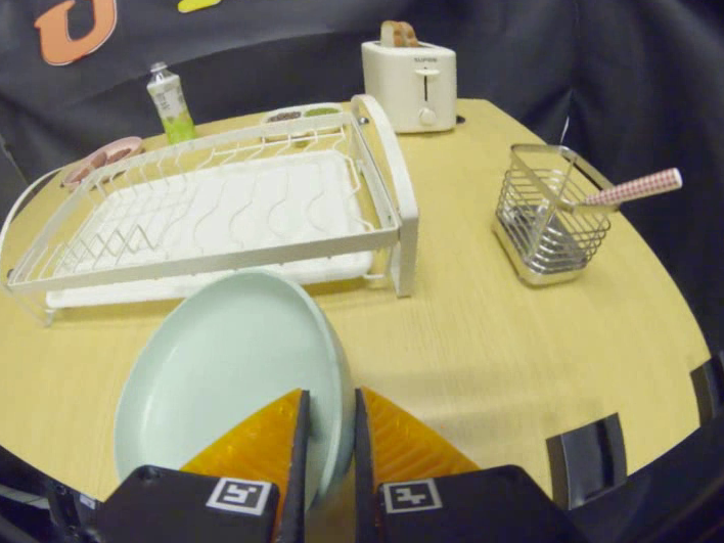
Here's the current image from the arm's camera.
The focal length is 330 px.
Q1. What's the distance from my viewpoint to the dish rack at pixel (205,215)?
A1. 0.339 m.

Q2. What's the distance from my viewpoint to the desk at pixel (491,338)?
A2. 0.231 m.

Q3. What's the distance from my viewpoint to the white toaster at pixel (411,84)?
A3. 0.405 m.

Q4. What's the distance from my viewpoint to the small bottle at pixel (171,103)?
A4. 0.435 m.

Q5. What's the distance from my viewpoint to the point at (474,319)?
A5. 0.245 m.

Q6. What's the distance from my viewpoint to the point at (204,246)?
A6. 0.297 m.

